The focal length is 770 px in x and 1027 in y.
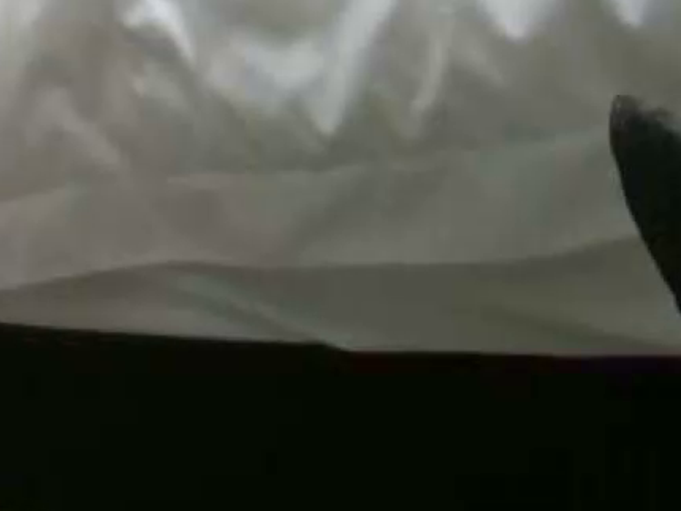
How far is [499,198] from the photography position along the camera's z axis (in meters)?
0.318

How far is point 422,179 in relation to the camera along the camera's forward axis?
31.6 cm

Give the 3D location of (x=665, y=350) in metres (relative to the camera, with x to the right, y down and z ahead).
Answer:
(0.140, 0.030, 0.365)

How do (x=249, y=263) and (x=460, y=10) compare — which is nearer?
(x=460, y=10)

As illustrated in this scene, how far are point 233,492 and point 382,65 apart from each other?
23.6 cm

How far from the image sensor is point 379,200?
1.058 ft

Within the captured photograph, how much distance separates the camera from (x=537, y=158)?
308 mm

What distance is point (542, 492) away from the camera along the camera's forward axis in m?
0.404

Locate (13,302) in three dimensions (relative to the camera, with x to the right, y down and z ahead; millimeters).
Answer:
(-193, 22, 434)

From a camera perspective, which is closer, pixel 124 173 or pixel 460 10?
pixel 460 10

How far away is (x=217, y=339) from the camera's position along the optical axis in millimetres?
420

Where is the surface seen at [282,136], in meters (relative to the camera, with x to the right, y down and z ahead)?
(-0.025, -0.038, 0.322)

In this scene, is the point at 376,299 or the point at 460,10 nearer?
the point at 460,10

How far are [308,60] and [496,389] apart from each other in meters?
0.162

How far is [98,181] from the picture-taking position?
37.5 cm

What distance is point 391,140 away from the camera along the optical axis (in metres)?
0.309

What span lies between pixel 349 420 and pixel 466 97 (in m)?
0.167

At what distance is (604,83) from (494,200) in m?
0.053

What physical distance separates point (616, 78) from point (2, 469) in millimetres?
417

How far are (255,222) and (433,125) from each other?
3.55 inches

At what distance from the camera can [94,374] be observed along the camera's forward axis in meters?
0.452
